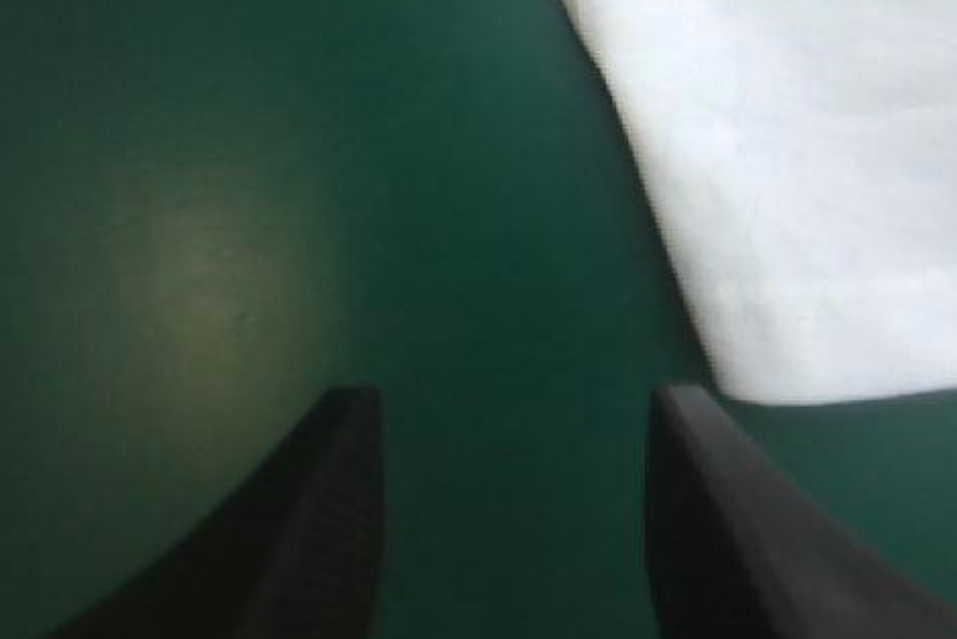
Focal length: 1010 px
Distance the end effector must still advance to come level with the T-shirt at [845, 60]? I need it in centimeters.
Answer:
Counting only the direction the gripper points, the T-shirt at [845, 60] is ahead of the jaw tips by 8.0 cm.
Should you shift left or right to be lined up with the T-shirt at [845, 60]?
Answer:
The side of the gripper that the T-shirt at [845, 60] is on is the right.
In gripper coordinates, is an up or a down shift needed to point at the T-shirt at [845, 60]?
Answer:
In the gripper's frame, the vertical direction toward the T-shirt at [845, 60] is up.
